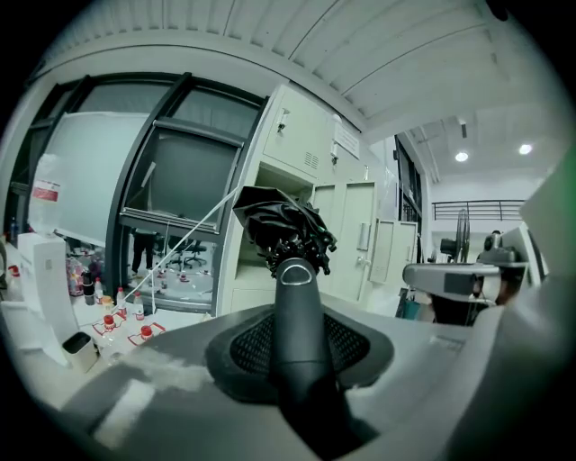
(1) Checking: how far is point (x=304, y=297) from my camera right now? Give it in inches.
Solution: 3.7 in from the camera.
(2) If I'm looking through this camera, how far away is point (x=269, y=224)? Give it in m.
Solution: Roughly 0.119 m.
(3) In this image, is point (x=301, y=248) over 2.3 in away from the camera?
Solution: yep
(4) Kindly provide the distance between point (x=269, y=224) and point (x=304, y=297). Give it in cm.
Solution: 6.7 cm or so.
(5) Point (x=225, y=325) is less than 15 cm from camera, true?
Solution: yep
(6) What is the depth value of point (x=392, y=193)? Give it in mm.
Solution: Somewhere near 986 mm.
